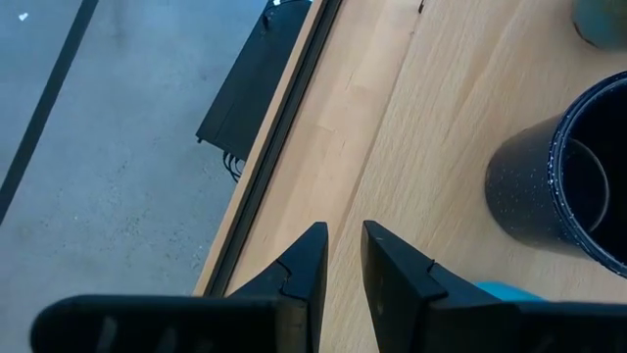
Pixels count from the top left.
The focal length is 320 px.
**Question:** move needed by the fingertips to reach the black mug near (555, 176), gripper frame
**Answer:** Approximately 11 centimeters right, 1 centimeter up and 5 centimeters forward.

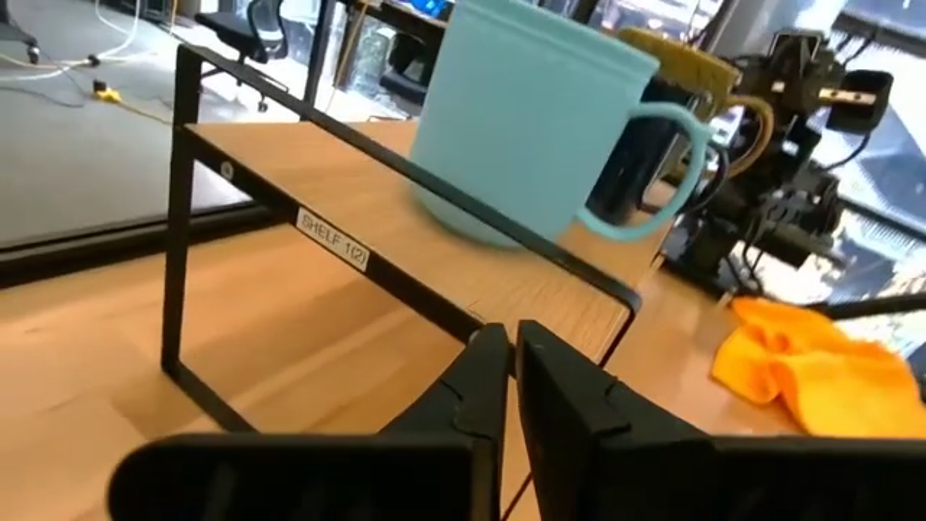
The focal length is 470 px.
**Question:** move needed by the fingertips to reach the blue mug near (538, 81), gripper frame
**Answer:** Approximately 2 centimeters right, 6 centimeters up and 9 centimeters forward.

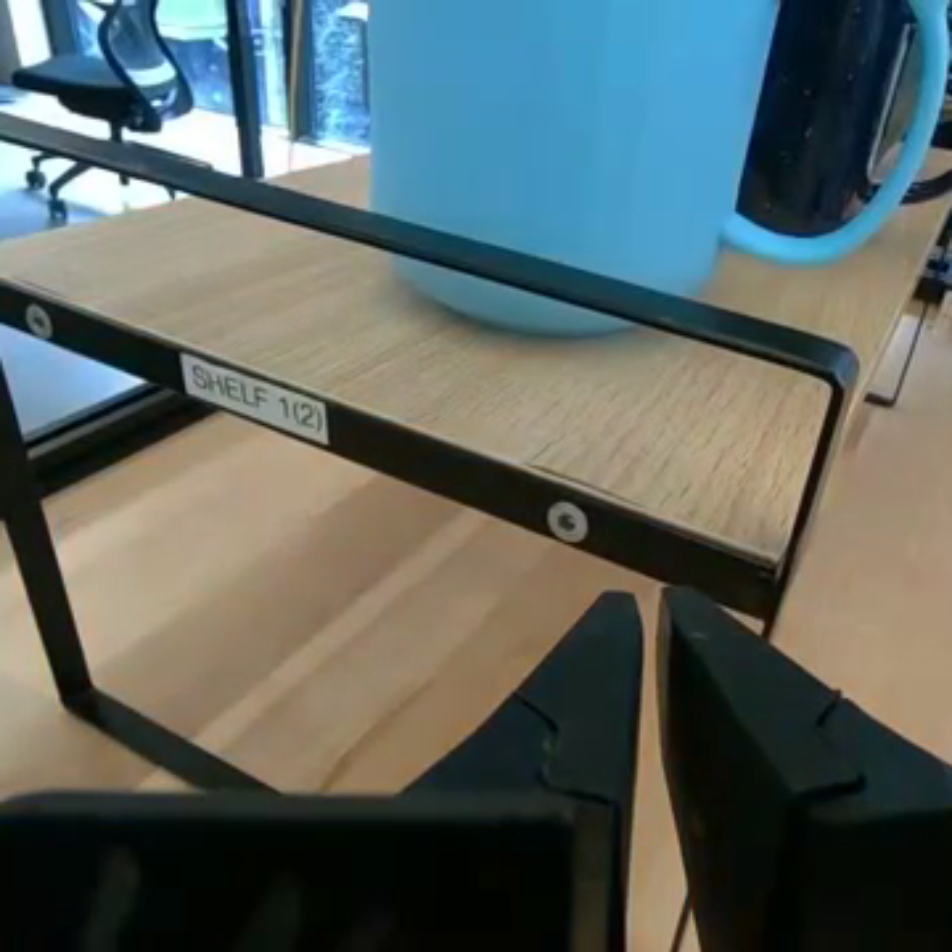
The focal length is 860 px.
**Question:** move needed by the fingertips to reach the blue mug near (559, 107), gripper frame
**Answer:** Approximately 1 centimeter left, 7 centimeters up and 8 centimeters forward.

